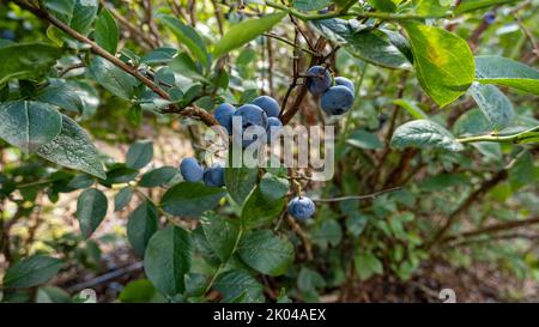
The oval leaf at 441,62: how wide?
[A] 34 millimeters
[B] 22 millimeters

B

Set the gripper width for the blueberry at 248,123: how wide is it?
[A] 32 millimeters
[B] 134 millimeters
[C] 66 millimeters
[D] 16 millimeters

D

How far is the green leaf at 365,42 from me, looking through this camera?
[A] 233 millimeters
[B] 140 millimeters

A

